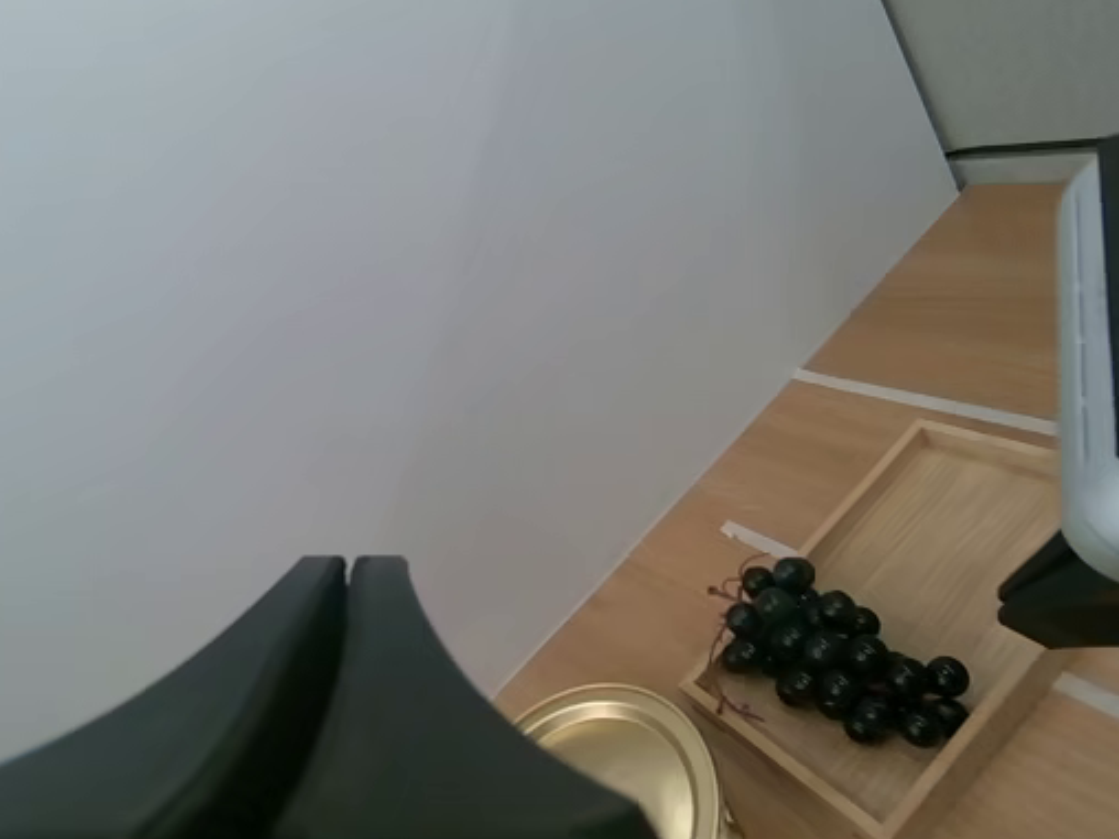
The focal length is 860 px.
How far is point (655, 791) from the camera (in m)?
0.47
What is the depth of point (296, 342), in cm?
56.5
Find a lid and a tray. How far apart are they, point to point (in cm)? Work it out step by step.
Lid: pixel (626, 736), depth: about 51.1 cm
Tray: pixel (959, 505), depth: about 56.1 cm
Offset across the image: about 26.5 cm
Depth offset = 56.1 - 51.1 = 5.0 cm
Straight-line distance = sqrt(offset across the image^2 + depth offset^2) = sqrt(26.5^2 + 5.0^2) = 27.0 cm
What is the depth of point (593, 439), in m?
0.69
